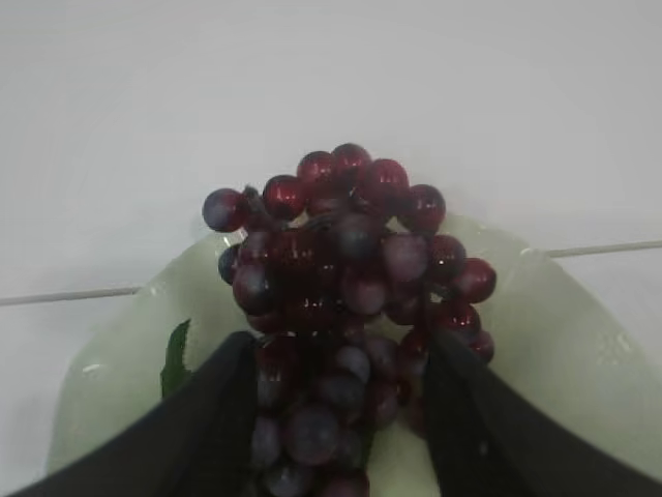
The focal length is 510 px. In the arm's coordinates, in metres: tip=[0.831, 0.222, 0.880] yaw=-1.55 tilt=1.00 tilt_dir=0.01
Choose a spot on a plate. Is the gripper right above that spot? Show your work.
Plate: at (580, 352)
Spot straight below the gripper: (334, 436)
Gap right in the picture ≈ 0.099 m
Gap up in the picture ≈ 0.037 m
Picture right, in the arm's axes = (cos(yaw), sin(yaw)) = (cos(-1.55), sin(-1.55)) = (0.021, -1.000)
Picture up, in the arm's axes = (-sin(yaw), cos(yaw)) = (1.000, 0.021)
Move = gap right × picture right + gap up × picture up = 0.099 × (0.021, -1.000) + 0.037 × (1.000, 0.021) = (0.039, -0.098) m
New position = tip + move = (0.831, 0.222) + (0.039, -0.098) = (0.870, 0.124) m
Distance to move = √(0.039² + (-0.098)²) = 0.105 m
Lined up (within 0.02 m)? 0.105 ≥ 0.02, so no
